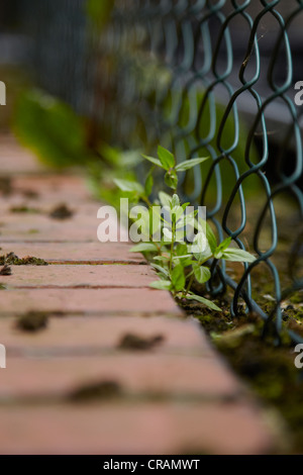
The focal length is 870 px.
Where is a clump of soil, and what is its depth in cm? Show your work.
Pixel: (96, 392)
Edge pixels: (68, 396), (121, 388)
Apparent span = √((121 − 68)² + (396 − 388)²) = 54 px
Actual span ≈ 3.2 cm
Distance = focal length × actual span / apparent span = 870 × 3.2 / 54 = 51.6 cm
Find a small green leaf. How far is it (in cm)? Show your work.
Pixel: (190, 164)
Edge pixels: (176, 169), (208, 157)
Apparent span = √((208 − 176)² + (169 − 157)²) = 34 px
Actual span ≈ 2.7 cm
Distance = focal length × actual span / apparent span = 870 × 2.7 / 34 = 69.1 cm
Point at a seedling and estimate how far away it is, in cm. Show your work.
Pixel: (174, 230)
Edge pixels: (145, 156), (212, 309)
Apparent span = √((212 − 145)² + (309 − 156)²) = 167 px
Actual span ≈ 12.9 cm
Distance = focal length × actual span / apparent span = 870 × 12.9 / 167 = 67.2 cm
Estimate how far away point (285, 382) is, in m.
0.550
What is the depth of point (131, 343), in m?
0.566
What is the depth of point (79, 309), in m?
0.615
